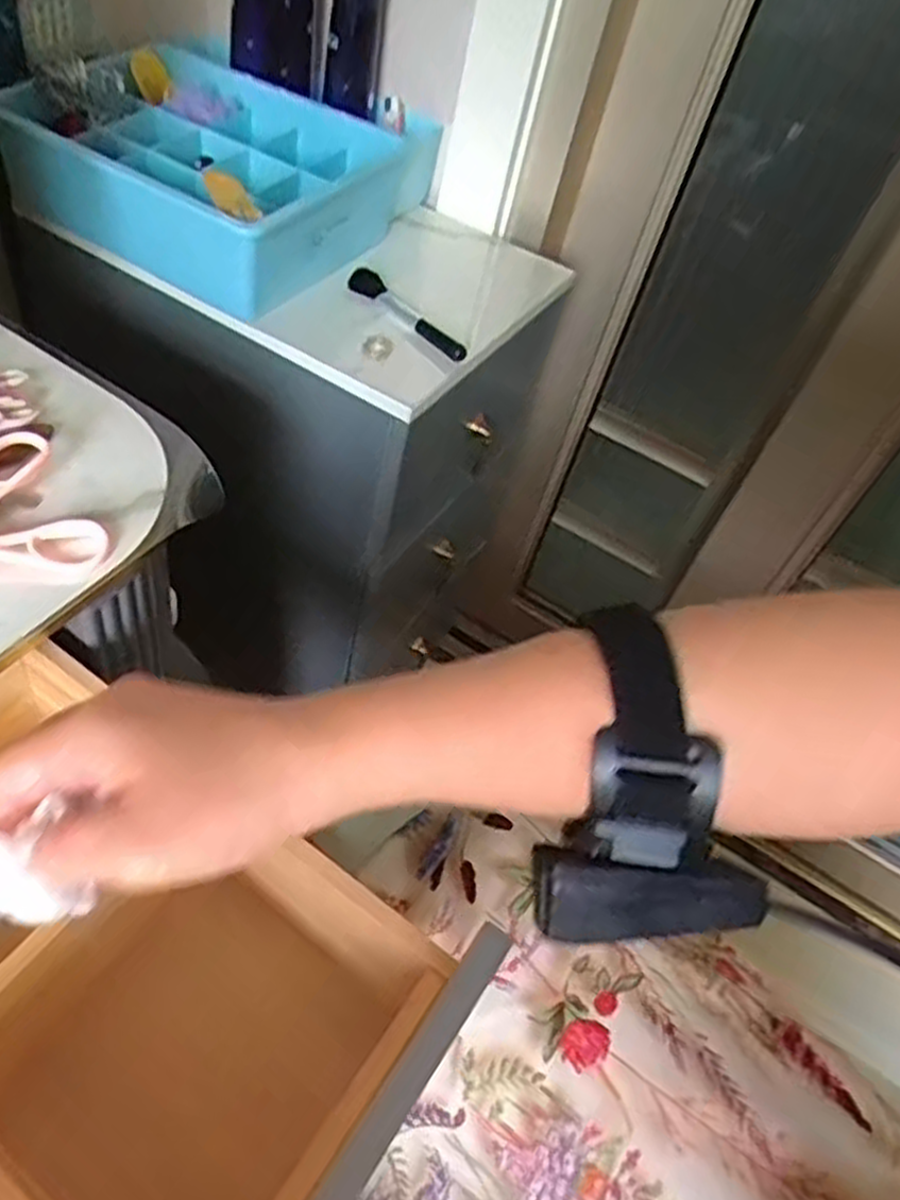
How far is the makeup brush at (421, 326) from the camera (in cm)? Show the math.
Edge pixels: (351, 273), (467, 354)
Real size across the line of sight ≈ 10.7 cm
Apparent size = √((467 - 351)² + (354 - 273)²) = 141 px
Focal length ≈ 840 px
Distance = focal length × real size / apparent size = 840 × 10.7 / 141 = 63.7 cm
